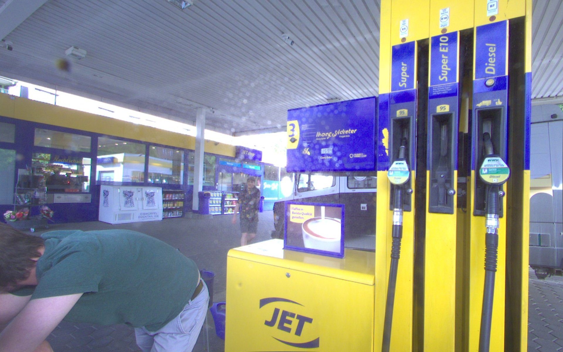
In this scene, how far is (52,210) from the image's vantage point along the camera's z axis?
8008mm

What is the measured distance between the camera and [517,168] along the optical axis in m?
1.12

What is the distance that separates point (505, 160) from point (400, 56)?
55 centimetres

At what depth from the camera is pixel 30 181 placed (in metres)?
7.52

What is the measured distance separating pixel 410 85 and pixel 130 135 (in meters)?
11.3

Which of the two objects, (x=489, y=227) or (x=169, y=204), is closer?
(x=489, y=227)

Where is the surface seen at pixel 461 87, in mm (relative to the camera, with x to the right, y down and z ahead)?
(718, -358, 1148)

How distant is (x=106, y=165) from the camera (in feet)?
34.6

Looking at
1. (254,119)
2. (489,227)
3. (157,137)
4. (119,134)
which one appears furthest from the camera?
(254,119)

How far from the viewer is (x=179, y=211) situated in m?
12.0

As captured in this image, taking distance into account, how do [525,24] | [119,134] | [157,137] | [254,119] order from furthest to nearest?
[254,119], [157,137], [119,134], [525,24]

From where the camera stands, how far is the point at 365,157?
4.86 ft

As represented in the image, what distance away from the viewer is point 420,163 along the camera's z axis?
4.29ft

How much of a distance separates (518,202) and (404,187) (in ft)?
1.35

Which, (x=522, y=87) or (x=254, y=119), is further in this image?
(x=254, y=119)

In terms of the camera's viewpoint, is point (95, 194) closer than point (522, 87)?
No

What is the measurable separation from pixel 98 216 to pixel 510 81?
11.4 m

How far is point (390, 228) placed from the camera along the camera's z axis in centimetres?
507

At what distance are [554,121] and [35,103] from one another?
36.3 ft

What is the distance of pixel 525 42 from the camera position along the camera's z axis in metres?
1.02

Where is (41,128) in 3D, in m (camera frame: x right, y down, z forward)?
(-7.50, -1.57, 8.98)

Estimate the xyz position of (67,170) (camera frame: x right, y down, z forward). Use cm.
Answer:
(-964, -48, 1295)

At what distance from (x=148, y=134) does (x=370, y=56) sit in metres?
11.6
